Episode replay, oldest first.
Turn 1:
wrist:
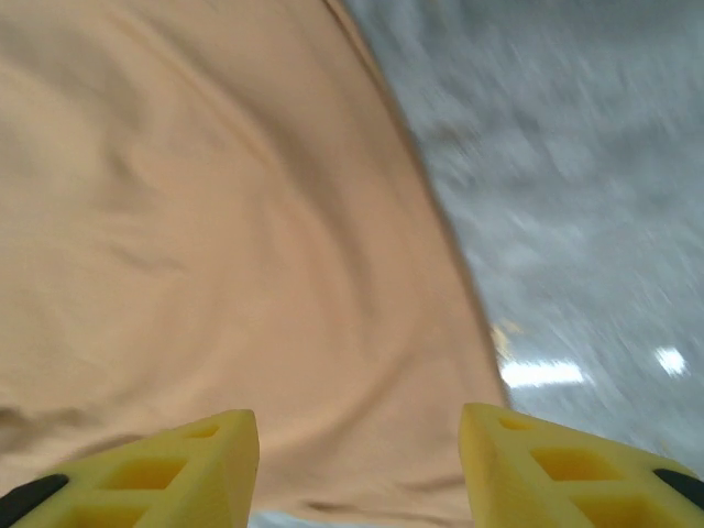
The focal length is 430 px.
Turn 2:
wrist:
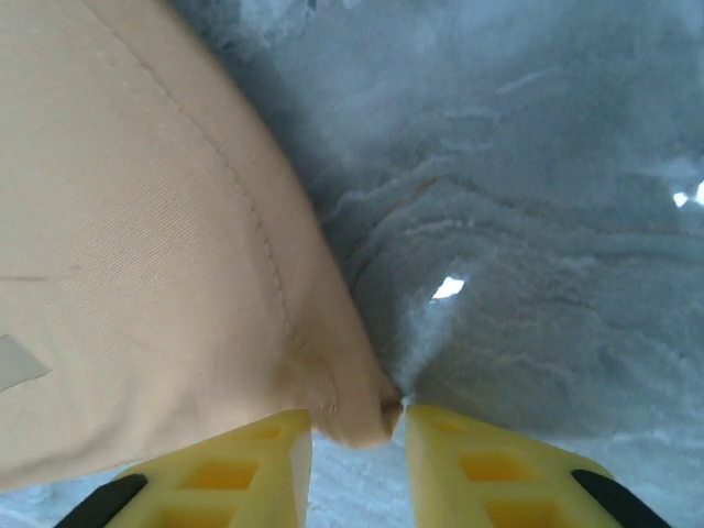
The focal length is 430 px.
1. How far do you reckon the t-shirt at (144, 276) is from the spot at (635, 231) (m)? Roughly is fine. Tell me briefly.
Just about 0.09 m.
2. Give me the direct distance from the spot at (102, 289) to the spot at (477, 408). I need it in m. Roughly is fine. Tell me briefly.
~0.09 m
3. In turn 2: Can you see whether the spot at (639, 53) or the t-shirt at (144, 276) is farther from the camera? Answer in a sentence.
The t-shirt at (144, 276) is the more distant one.
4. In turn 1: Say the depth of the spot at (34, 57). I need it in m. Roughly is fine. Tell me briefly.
Approximately 0.21 m.
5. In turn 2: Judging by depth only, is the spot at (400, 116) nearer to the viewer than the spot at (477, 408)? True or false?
true
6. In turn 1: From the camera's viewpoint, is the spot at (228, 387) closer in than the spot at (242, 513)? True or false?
false
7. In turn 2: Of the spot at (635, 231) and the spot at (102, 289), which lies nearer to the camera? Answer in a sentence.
The nearer one is the spot at (635, 231).
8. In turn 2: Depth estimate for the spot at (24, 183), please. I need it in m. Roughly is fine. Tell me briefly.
About 0.09 m.
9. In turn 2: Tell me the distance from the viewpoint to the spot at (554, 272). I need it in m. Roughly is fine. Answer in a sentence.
Its depth is about 0.07 m.
